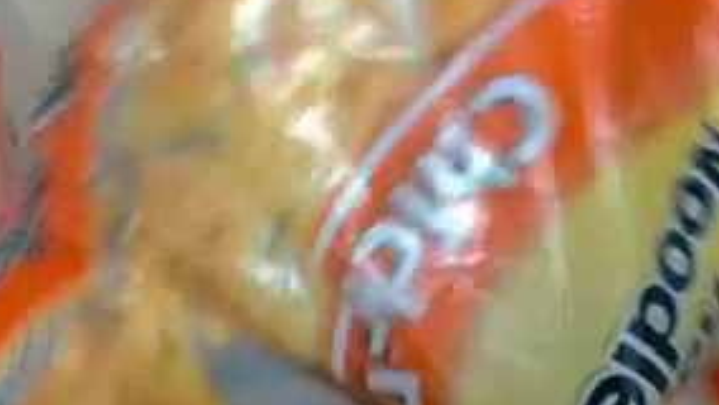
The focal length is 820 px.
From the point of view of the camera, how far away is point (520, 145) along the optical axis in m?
0.089

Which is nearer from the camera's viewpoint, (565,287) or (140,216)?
(565,287)

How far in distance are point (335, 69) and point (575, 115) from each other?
0.028 m

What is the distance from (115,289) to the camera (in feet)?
0.347

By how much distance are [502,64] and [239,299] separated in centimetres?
4.0

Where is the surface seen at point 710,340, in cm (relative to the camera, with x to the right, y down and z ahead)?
(3.8, 1.5, 8.5)

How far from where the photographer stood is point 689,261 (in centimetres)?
8.5

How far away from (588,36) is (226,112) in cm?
4.3

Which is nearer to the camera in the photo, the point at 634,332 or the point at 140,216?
the point at 634,332

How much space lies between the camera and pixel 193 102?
10.4 centimetres

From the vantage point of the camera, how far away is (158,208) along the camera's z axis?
104mm

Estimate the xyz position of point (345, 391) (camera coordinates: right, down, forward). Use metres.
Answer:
(-0.002, 0.022, 0.094)

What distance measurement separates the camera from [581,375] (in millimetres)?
82

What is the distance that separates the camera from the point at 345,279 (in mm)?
91

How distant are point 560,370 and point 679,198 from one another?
2.3 cm

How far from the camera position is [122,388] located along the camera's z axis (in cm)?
10.3

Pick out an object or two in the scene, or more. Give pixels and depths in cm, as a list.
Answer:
- orange noodle packet (459, 224): 8.8 cm
